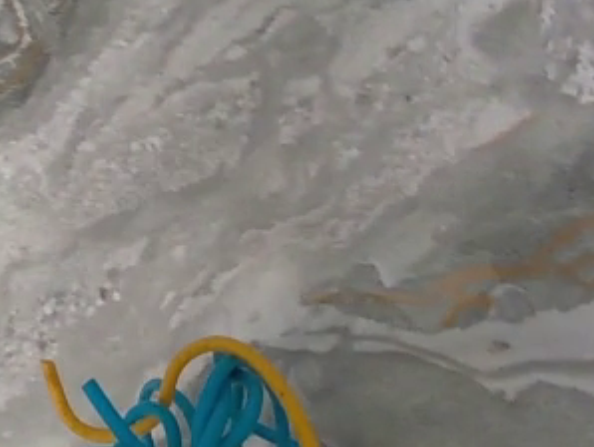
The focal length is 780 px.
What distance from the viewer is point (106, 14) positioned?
0.142m

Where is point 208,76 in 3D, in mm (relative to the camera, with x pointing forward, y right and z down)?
(136, -16, -26)

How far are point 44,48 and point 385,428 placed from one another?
0.093 meters

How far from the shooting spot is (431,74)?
0.126 metres

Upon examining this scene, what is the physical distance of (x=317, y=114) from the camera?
0.131 meters

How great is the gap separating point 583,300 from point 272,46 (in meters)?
0.063

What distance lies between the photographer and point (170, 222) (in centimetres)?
13.8

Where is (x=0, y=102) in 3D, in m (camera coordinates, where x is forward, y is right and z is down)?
(0.149, -0.059, -0.024)

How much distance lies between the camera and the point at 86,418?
143 millimetres

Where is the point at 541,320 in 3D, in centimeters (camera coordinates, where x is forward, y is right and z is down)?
(12.2, 3.6, 1.4)

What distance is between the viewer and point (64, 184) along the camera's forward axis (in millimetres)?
144

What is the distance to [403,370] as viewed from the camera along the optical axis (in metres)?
0.127

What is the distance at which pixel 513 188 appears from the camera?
123 millimetres

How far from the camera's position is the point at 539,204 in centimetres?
12.2

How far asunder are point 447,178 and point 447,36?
0.022m

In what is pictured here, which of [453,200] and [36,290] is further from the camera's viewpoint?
[36,290]

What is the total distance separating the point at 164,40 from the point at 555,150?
68 mm

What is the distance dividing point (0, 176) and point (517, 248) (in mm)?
96
